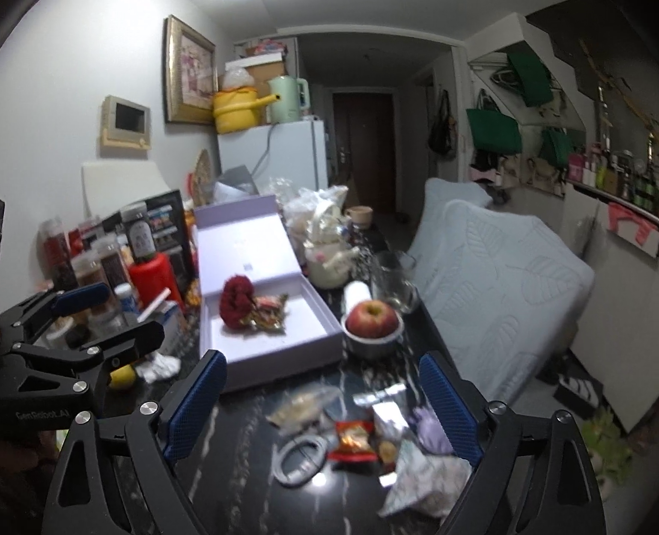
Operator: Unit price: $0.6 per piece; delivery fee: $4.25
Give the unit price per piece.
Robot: $0.6 per piece
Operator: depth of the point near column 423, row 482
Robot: 17.0 centimetres
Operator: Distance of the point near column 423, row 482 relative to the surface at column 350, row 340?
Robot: 24.2 centimetres
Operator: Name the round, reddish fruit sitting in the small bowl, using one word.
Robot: Apple
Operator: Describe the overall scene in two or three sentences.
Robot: A cluttered dark, marble-patterned table stands in a home, holding an open box, jars, wrappers, plastic bags and a bowl of fruit. Chairs with pale leaf-patterned covers are on the right, and a white cabinet or fridge and a hallway leading to a dark door are in the background. Black gripper jaws with blue pads reach in from the bottom of the view.
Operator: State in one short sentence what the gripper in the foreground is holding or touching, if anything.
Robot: The gripper's open jaws aren't holding anything.
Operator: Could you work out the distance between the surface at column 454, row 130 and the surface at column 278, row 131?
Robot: 154.9 centimetres
